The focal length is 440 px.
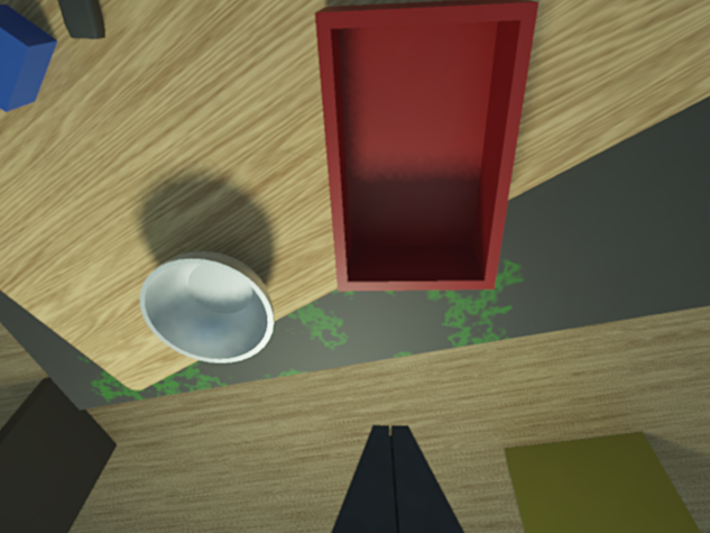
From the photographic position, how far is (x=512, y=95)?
20.1 centimetres

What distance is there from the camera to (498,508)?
1674 millimetres

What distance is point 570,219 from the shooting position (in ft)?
0.93

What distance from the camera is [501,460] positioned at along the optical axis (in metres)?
1.51

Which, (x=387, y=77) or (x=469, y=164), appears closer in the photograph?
(x=387, y=77)

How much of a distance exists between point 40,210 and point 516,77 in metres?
0.30

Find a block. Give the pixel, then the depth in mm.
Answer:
(19,58), 221 mm

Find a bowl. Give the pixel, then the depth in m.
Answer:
[208, 306], 0.328 m

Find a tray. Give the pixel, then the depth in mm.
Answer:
(422, 137), 254 mm

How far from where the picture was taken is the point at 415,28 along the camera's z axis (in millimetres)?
224

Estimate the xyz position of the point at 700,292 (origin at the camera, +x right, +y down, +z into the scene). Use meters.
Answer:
(0.241, 0.018, 0.310)

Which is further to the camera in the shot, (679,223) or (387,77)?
(679,223)

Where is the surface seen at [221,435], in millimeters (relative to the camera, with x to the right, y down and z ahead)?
(-452, 574, 1504)

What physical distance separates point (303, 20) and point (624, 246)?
0.24 metres

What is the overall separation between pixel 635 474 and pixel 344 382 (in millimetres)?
888

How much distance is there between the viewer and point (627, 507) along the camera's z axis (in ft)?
4.03

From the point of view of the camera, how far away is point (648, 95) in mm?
240

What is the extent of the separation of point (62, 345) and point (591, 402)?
1400 mm

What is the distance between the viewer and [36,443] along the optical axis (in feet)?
4.16

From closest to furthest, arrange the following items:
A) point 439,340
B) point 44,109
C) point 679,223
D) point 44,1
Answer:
point 44,1 → point 44,109 → point 679,223 → point 439,340
